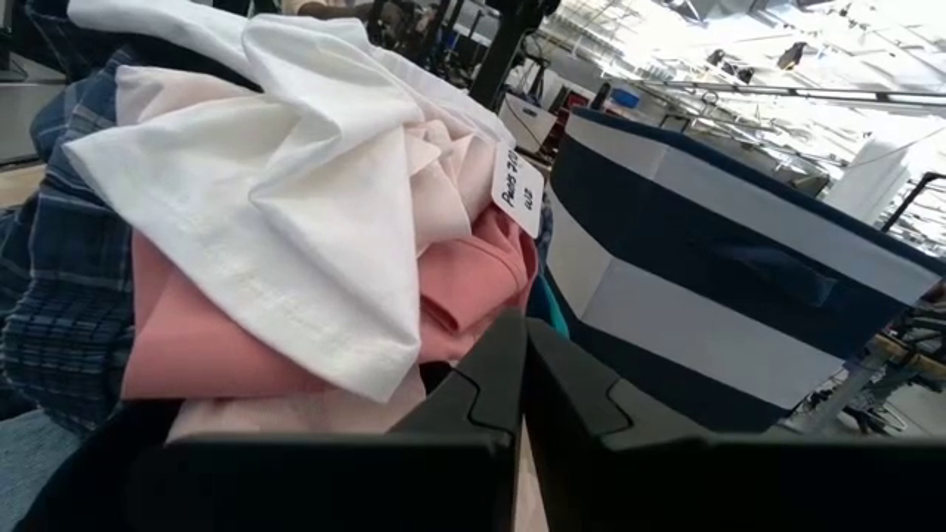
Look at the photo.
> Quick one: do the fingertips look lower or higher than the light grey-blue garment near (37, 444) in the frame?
higher
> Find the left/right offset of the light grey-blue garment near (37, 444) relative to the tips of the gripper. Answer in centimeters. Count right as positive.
-21.3
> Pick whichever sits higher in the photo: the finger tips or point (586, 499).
the finger tips
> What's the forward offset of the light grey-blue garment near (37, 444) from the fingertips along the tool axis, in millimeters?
82
